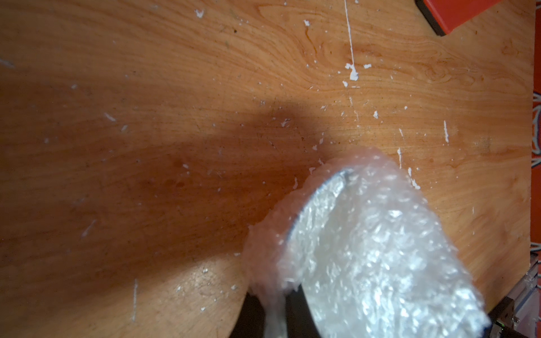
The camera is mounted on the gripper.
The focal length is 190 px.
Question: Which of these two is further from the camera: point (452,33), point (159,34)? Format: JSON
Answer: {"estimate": "point (452,33)"}

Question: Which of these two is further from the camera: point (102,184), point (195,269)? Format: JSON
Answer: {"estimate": "point (195,269)"}

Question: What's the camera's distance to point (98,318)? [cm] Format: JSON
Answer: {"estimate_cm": 9.6}

